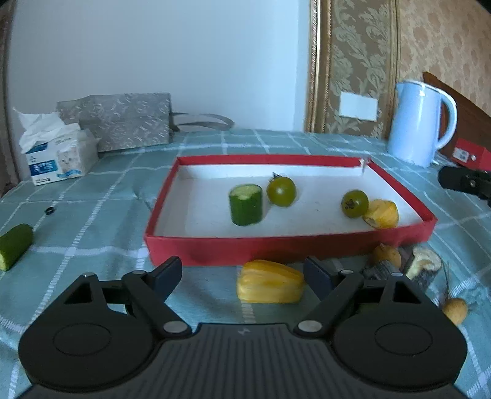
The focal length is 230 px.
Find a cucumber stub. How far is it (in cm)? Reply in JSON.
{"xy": [244, 197], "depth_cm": 21.7}
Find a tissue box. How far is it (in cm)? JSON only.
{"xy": [67, 157], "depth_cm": 31.4}
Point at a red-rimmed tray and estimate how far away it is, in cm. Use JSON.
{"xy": [190, 223], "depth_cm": 24.0}
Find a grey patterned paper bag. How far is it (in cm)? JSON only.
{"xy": [125, 121], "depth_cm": 43.5}
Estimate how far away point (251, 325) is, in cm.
6.1
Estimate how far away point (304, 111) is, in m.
0.708
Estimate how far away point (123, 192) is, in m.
0.296
